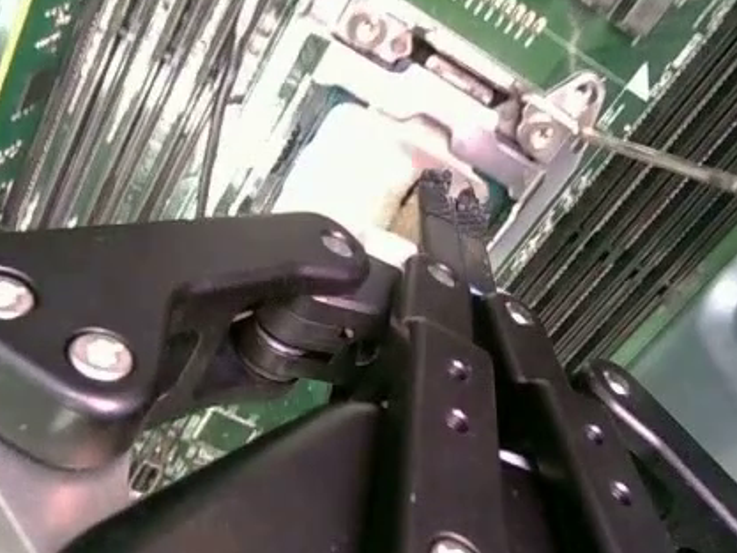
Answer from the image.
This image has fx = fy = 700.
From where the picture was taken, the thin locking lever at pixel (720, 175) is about 0.118 metres away.
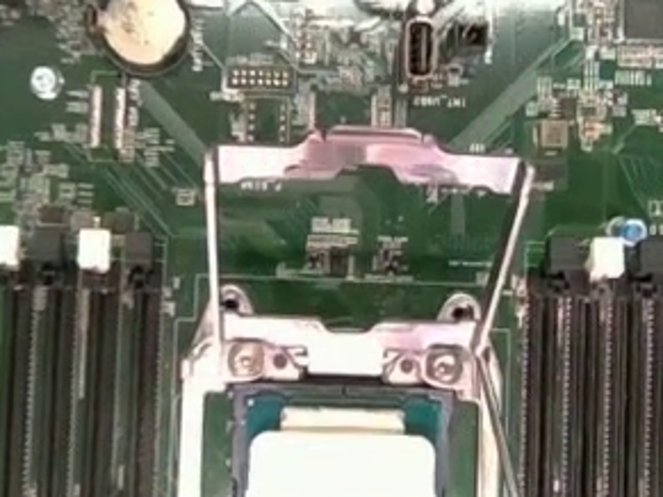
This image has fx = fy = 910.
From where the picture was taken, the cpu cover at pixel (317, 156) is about 0.164 metres away.
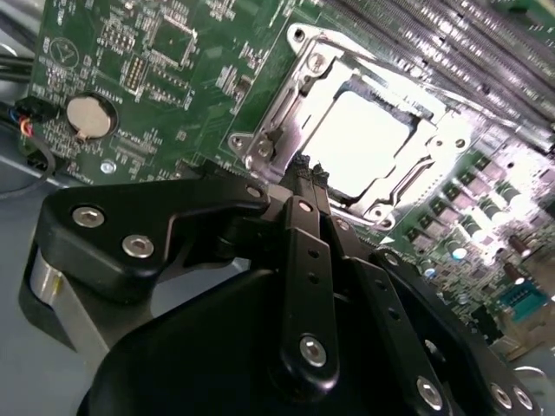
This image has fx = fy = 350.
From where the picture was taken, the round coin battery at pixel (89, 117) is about 0.159 metres away.
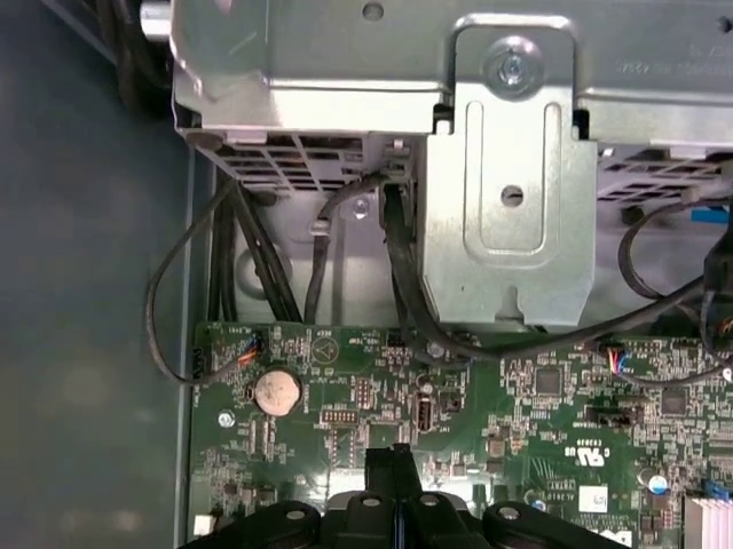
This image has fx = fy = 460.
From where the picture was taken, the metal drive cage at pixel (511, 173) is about 0.127 metres away.
